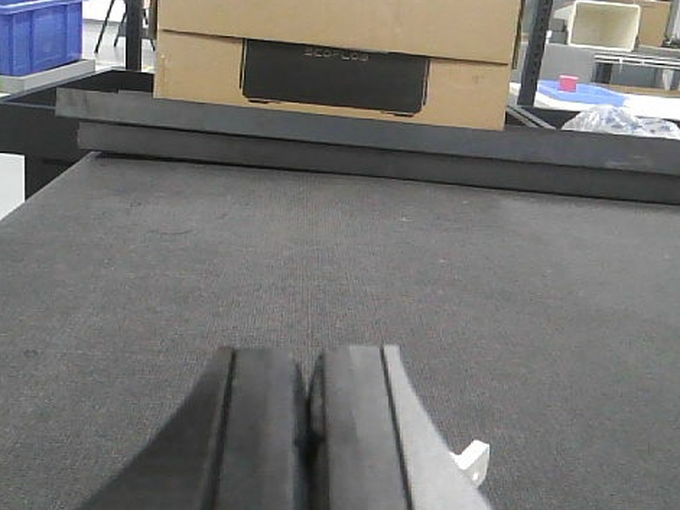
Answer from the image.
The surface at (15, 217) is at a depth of 680 millimeters.
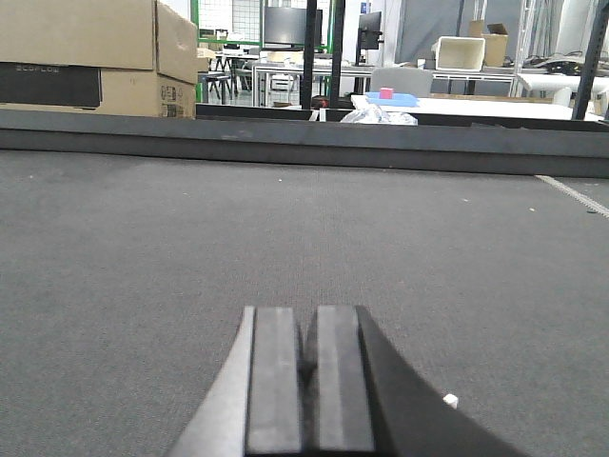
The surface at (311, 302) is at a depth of 443 millimeters.
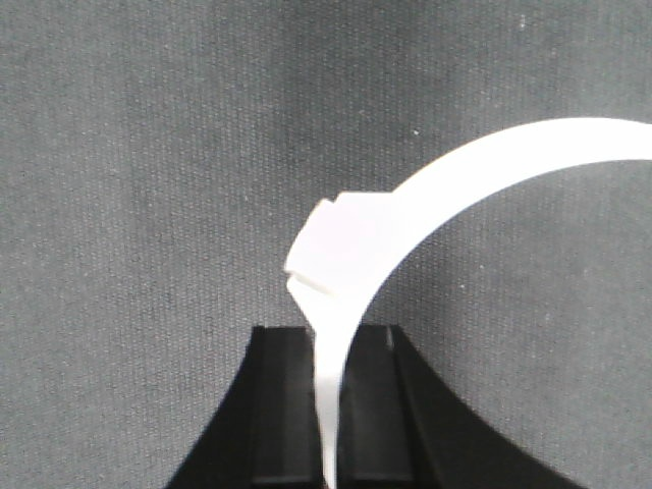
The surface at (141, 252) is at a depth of 218 millimeters.
